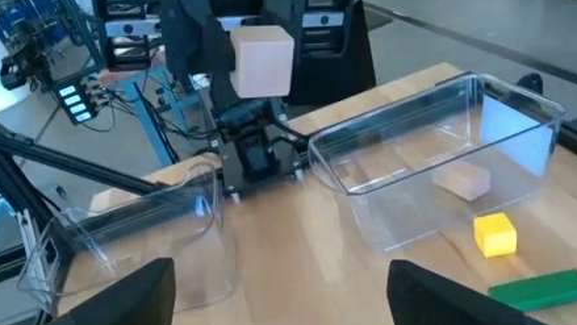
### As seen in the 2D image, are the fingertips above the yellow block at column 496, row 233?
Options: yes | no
no

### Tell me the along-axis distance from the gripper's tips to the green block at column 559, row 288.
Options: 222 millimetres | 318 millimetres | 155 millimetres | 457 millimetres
222 millimetres

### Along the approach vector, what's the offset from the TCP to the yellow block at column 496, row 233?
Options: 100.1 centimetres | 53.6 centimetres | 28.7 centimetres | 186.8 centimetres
28.7 centimetres

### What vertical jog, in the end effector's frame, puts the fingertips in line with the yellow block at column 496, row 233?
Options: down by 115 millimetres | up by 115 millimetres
down by 115 millimetres

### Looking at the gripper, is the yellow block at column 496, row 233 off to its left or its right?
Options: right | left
right

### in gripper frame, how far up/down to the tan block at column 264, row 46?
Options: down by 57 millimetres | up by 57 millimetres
up by 57 millimetres

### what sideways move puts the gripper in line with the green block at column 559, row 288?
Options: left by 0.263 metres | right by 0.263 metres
right by 0.263 metres

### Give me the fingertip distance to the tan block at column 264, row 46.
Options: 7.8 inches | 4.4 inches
7.8 inches

